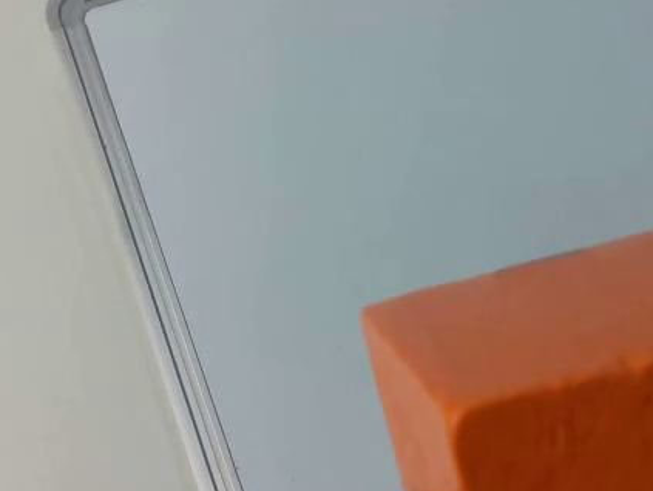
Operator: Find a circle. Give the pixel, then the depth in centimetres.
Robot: Circle not visible.
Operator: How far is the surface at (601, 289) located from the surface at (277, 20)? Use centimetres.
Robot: 39.3 cm.
